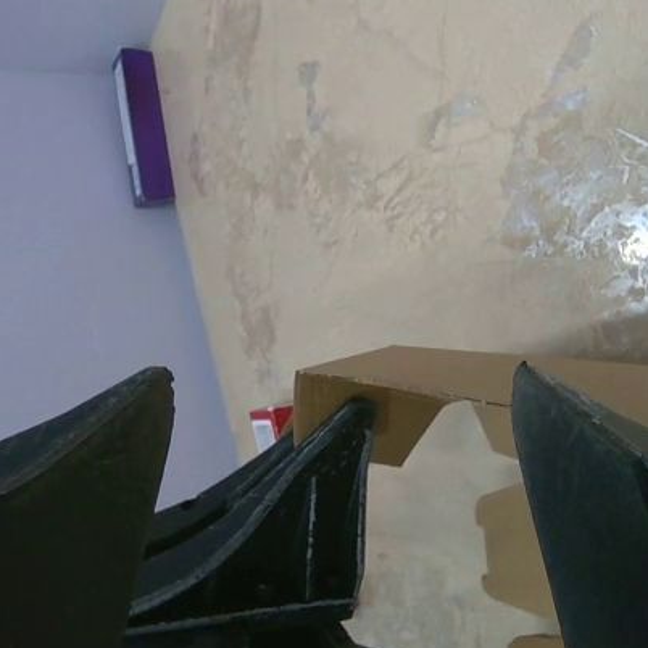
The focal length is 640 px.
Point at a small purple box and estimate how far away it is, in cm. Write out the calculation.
Position in the image: (132, 66)
Opposite edges: (130, 49), (155, 203)
Apparent size = sqrt((155 - 130)^2 + (203 - 49)^2) = 156 px
Physical size: about 19.1 cm
Depth = focal length * physical size / apparent size = 640 * 19.1 / 156 = 78.4 cm
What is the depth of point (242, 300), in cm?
65.6
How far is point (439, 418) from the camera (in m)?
0.42
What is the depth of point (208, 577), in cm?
22.0
